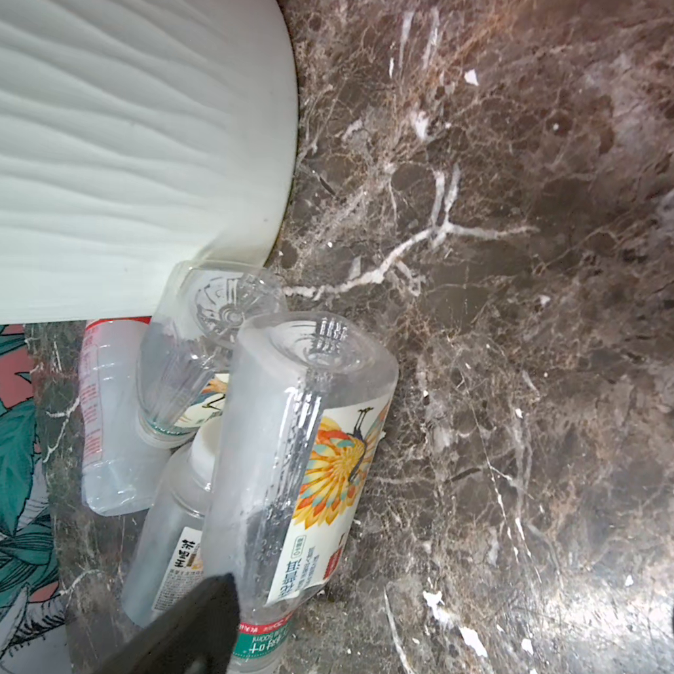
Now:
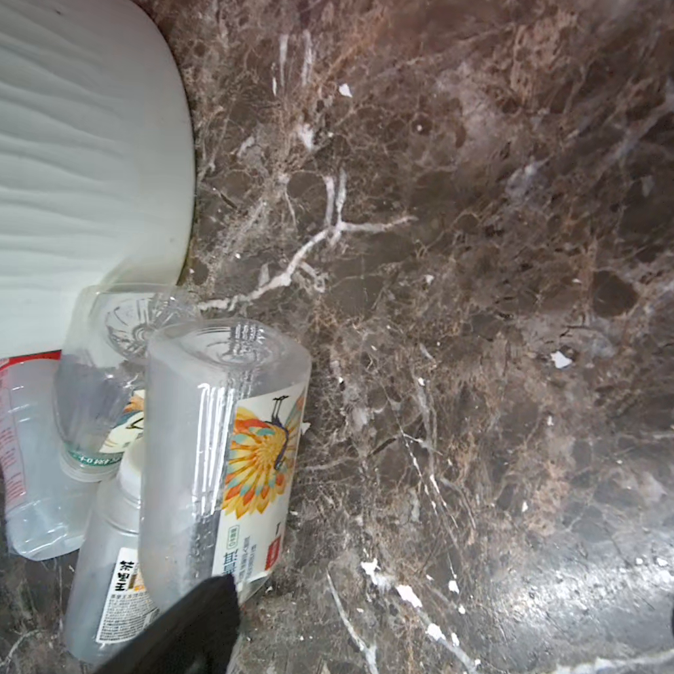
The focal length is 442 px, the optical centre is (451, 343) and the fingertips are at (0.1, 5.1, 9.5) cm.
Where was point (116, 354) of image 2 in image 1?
[200, 330]
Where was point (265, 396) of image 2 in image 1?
[351, 407]
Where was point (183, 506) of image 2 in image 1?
[253, 506]
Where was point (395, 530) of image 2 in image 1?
[467, 567]
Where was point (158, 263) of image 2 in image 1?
[250, 243]
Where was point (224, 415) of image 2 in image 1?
[307, 422]
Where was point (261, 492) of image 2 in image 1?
[332, 504]
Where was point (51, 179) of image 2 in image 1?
[158, 148]
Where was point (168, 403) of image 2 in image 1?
[249, 395]
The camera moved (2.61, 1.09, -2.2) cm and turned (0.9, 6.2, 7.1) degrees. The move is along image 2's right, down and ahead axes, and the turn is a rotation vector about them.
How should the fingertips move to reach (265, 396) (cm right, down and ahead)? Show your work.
Match in image 1: (351, 407)
Lens distortion: small
Without the rotation = (351, 407) rotated by (-0.9, -6.2, -7.1) degrees = (309, 431)
Parallax in x = 309 - 265 = 44 px
Pixels from centre = 309 - 451 = -142 px
Depth = (focal length * move right - pixels from centre * move ahead) / parallax = (442 * 2.61 - (-142) * (-2.2)) / 44 = (1153.62 - 312.4) / 44 = 841.22 / 44 = 19.1 cm
Right of the camera ≈ -8.0 cm
Down from the camera ≈ 2.1 cm
From the fingertips = (right, down, depth) - fingertips = (-8.0, 2.1, 19.1) - (0.1, 5.1, 9.5) = (-8.1, -3.0, 9.6) cm
If I closed now, would that point be between the fingertips? no
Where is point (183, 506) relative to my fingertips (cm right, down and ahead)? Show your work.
Match in image 1: (253, 506)
Lens distortion: small
Without the rotation = (253, 506) rotated by (-0.9, -6.2, -7.1) degrees = (215, 551)
Parallax in y = 551 - 506 = 45 px
Pixels from centre = 551 - 343 = 208 px
Depth = (focal length * move down - pixels from centre * move ahead) / parallax = (442 * 1.09 - 208 * (-2.2)) / 45 = (481.78 - (-457.6)) / 45 = 939.38 / 45 = 20.9 cm
Right of the camera ≈ -12.7 cm
Down from the camera ≈ 7.2 cm
From the fingertips = (right, down, depth) - fingertips = (-12.7, 7.2, 20.9) - (0.1, 5.1, 9.5) = (-12.8, 2.1, 11.4) cm
If I closed now, would that point be between the fingertips? no
